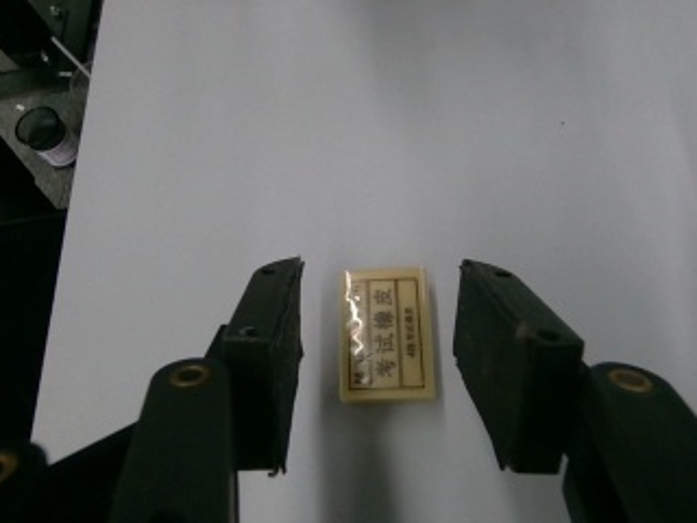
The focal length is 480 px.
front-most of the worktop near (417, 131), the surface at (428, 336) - the surface at (428, 336)
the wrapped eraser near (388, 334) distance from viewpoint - 116 millimeters
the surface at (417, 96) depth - 156 millimeters
